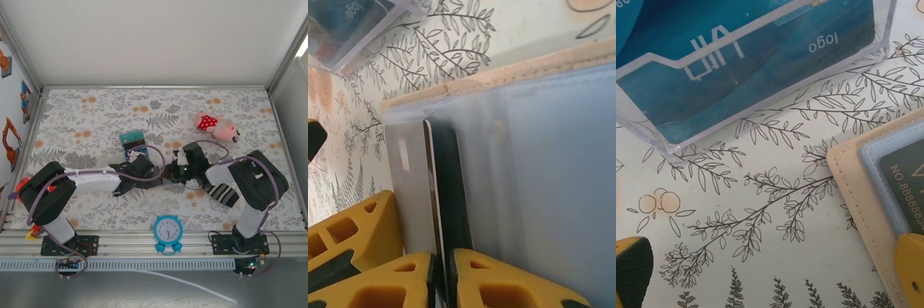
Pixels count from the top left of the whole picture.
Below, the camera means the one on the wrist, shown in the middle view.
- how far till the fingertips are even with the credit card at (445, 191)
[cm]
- 1.5cm
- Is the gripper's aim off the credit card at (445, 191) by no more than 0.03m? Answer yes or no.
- yes
